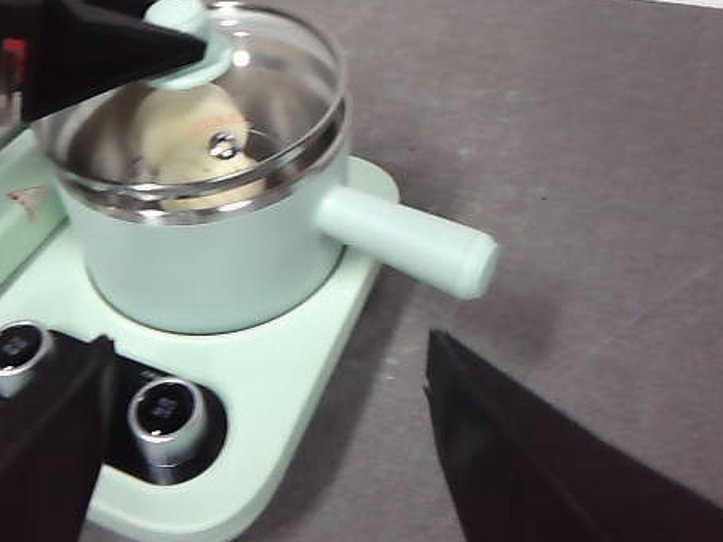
Determine the left-right offset of the cream-white buns at pixel (195, 136) from the fingertips. Answer in millimeters. Answer in JSON. Count right as positive. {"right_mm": -35}
How far away does the steamer at pixel (199, 258) sit from the point where this was shot (millimeters)? Answer in JSON. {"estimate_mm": 331}
Please say whether the steamer at pixel (199, 258) lies to the right of the robot's hand. Answer in JSON. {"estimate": false}
